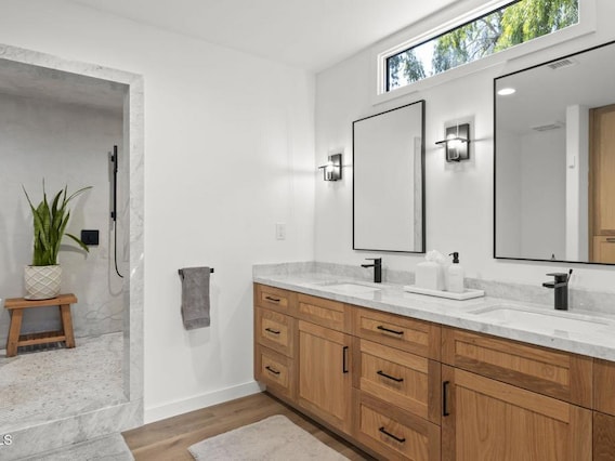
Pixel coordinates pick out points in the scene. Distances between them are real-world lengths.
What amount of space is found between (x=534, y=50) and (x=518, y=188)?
0.71m

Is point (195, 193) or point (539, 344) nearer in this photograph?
point (539, 344)

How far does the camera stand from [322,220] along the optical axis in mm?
3487

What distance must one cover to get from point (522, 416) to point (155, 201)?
237cm

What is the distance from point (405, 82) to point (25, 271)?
3.56m

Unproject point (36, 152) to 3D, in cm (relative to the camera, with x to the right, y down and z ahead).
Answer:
(-261, -76, 396)

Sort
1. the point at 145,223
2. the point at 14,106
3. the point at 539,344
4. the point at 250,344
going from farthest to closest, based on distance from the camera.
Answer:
1. the point at 14,106
2. the point at 250,344
3. the point at 145,223
4. the point at 539,344

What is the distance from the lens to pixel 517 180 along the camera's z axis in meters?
2.16

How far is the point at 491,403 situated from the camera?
161cm

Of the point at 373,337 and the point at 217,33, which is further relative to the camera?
the point at 217,33

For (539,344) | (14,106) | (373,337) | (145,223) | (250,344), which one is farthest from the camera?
(14,106)

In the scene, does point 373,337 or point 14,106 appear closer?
point 373,337

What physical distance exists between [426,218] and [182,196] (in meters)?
1.66

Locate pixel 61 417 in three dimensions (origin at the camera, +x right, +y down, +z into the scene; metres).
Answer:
(-1.42, 1.08, 2.37)

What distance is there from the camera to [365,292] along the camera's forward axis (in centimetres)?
245

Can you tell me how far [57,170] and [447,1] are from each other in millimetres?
3759

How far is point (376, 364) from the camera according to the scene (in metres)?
2.14

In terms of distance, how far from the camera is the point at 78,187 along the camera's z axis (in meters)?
4.15

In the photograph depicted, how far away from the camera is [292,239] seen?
134 inches

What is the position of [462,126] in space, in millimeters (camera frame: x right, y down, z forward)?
(917, -617, 2396)

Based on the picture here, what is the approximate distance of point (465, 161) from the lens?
2.40 m

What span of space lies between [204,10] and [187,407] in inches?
103

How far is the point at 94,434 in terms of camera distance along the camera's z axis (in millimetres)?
2459
